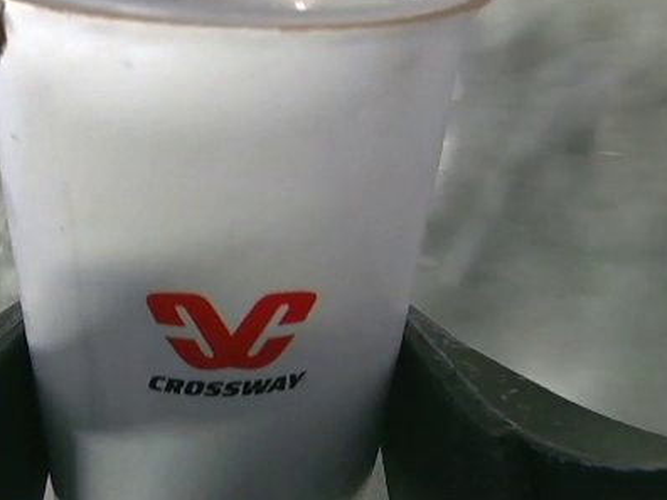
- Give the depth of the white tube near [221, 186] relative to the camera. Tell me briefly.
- It's roughly 0.075 meters from the lens.
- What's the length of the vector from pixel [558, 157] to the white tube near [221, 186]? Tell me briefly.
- Looks like 0.169 meters.
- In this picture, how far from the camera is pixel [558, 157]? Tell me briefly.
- Its depth is about 0.219 meters.
